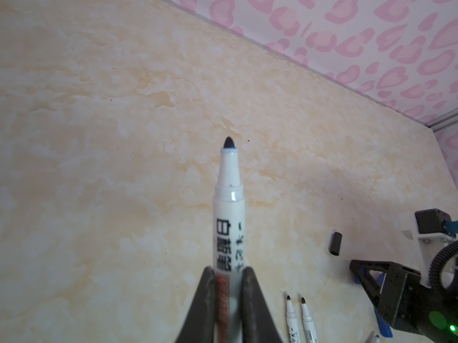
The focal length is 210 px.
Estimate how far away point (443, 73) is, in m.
0.56
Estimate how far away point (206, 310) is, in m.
0.07
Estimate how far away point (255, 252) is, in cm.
29.7
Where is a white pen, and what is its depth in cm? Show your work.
Location: (229, 200)
Endpoints: (213, 241), (243, 241)
Span in the image = 243 - 213 = 30 px
Physical span ~ 1.2 cm
Depth = focal length * physical span / span in the image = 210 * 1.2 / 30 = 8.4 cm
